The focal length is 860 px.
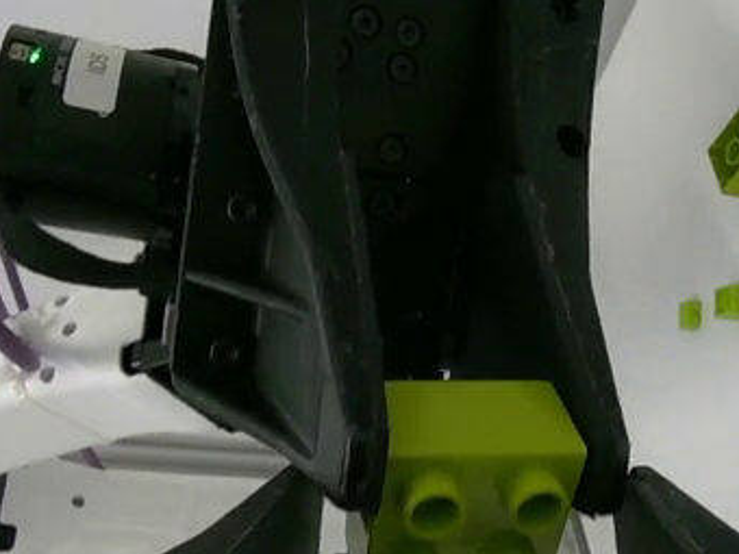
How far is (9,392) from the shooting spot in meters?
0.351

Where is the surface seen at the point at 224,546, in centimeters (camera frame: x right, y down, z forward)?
(-1.8, 3.3, 10.5)

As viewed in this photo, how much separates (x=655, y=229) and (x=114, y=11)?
43.5 cm

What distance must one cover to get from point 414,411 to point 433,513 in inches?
0.60

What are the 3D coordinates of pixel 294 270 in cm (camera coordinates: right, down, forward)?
(-1.3, -0.1, 15.9)

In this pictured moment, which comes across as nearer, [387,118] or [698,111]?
[387,118]

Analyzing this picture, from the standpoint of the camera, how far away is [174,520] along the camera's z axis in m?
0.509

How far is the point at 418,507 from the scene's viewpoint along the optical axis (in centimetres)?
12.1

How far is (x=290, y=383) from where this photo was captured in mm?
151

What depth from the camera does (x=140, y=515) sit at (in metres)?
0.498

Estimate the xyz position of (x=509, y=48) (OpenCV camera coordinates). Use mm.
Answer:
(30, -48, 183)

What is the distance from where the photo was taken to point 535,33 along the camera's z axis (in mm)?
184

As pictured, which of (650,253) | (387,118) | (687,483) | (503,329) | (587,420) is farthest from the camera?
(650,253)

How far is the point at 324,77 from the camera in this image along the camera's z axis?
0.162m

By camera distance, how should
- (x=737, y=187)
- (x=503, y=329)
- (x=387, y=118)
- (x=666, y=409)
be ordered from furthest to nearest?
(x=666, y=409) → (x=737, y=187) → (x=387, y=118) → (x=503, y=329)

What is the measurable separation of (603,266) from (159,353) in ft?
1.163

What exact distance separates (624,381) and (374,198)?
383 mm

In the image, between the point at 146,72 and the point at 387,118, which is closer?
the point at 387,118

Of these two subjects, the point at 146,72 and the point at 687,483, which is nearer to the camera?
the point at 146,72

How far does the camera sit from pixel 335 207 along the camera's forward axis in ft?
0.472

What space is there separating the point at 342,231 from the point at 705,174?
0.394 metres

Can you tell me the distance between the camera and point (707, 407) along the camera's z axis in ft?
1.447

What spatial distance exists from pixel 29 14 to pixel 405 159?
0.582 metres
